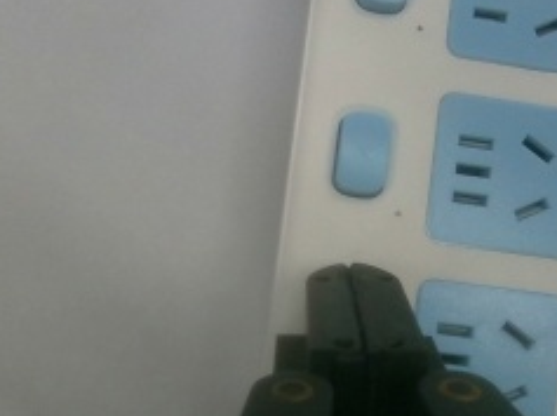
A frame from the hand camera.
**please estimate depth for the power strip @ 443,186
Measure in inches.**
4.5

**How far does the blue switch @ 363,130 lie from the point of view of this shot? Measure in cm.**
11.1

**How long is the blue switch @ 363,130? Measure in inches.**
0.7

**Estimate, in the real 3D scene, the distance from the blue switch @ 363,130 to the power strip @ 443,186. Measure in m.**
0.022

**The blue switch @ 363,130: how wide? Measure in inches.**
0.5

